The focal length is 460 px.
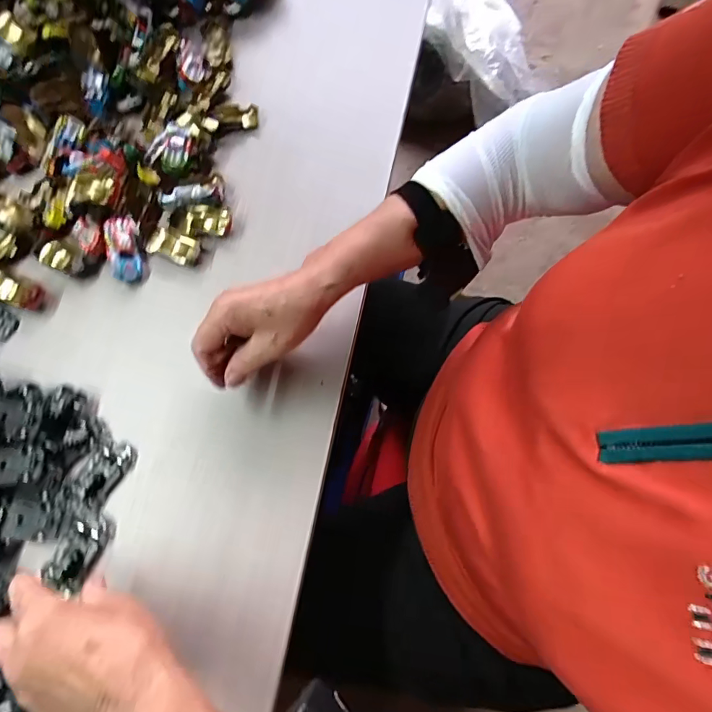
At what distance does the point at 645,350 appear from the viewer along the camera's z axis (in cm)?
22.3

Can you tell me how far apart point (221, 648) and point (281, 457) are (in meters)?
0.147

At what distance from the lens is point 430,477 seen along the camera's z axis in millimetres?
402

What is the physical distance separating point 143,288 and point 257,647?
33.9 cm

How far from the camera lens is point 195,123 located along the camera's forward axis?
20.23 inches

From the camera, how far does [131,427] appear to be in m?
0.412

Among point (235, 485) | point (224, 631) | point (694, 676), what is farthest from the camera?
point (235, 485)

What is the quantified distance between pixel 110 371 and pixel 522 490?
37.4cm

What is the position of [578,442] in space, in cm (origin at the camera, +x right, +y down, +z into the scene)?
(11.4, 4.4, 23.6)

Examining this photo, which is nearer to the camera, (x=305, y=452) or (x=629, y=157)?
(x=629, y=157)

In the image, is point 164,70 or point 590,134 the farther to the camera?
point 164,70

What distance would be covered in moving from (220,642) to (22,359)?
314mm

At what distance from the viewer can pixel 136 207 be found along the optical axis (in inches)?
19.07

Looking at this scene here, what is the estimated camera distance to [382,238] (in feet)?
1.185

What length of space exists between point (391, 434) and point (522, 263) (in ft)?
2.697

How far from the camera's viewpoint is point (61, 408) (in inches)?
15.57

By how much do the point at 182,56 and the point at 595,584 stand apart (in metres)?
0.648

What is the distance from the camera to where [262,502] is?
388 mm

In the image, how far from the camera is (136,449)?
1.328 feet

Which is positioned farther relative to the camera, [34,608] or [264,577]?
[264,577]

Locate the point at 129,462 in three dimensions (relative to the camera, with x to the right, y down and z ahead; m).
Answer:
(-0.197, 0.094, 0.399)

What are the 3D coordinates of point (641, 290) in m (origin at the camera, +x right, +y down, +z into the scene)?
(0.141, -0.032, 0.231)

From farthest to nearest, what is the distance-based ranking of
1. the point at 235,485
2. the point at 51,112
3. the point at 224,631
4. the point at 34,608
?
the point at 51,112
the point at 235,485
the point at 224,631
the point at 34,608
